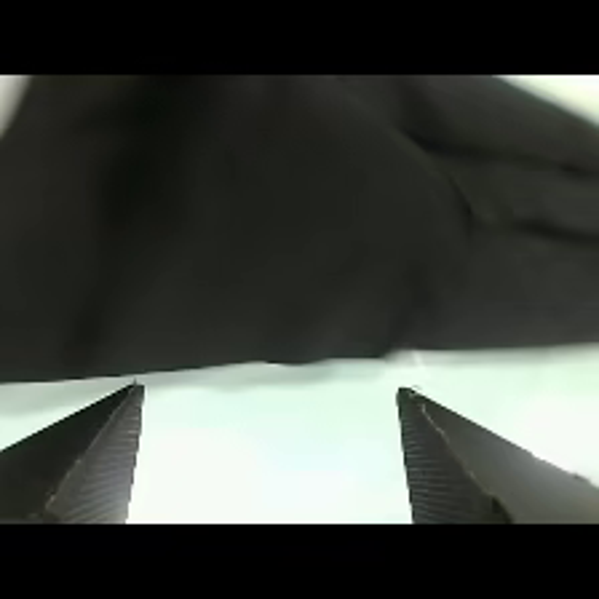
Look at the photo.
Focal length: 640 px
Looking through the camera, the point at (217, 303) is about 12 in away.
The z-distance from the camera to the point at (295, 434) is 14 in.
Of the point at (576, 196) and the point at (33, 383), the more remote from the camera is the point at (576, 196).
From the point at (576, 196) to the point at (33, 383) it is 14 in.
From the camera's viewpoint, the closer of the point at (584, 287) and the point at (30, 169) is the point at (30, 169).
Straight-line distance, the point at (295, 434) to the point at (30, 169): 7 in.
The point at (94, 137) lies at roughly 10 in from the camera.
